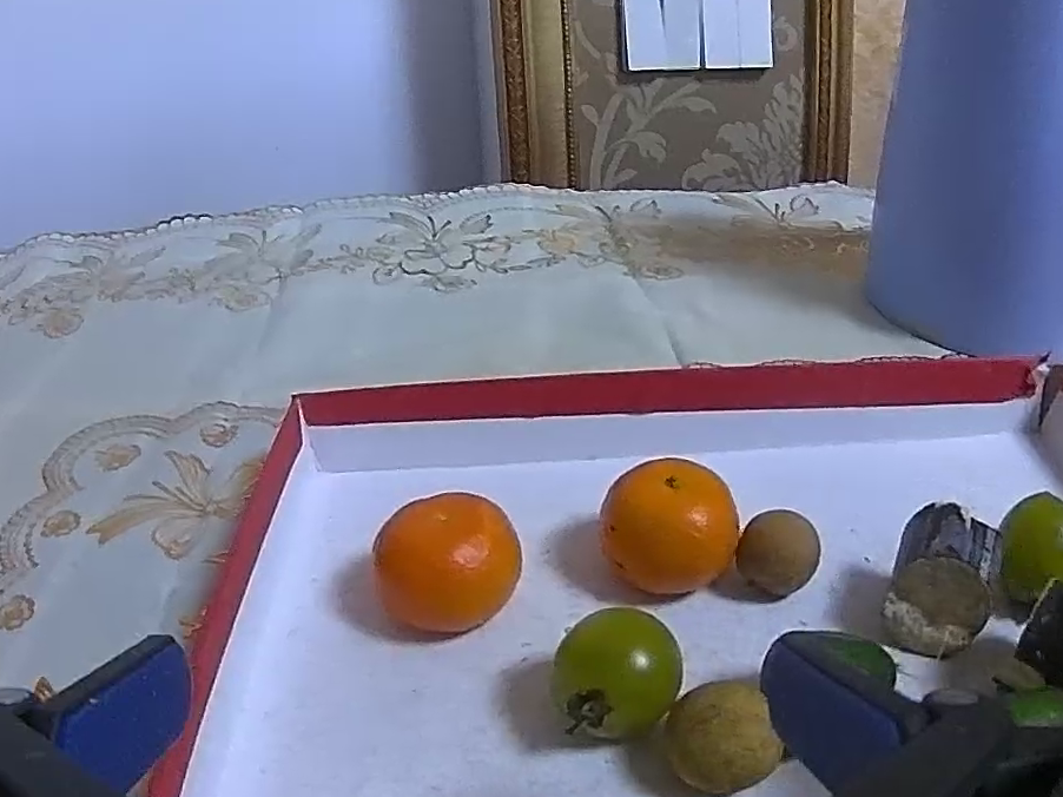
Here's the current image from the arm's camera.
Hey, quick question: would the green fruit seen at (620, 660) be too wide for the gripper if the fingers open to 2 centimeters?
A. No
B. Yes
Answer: B. Yes
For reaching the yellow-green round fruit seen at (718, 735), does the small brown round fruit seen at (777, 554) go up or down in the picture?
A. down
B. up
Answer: A. down
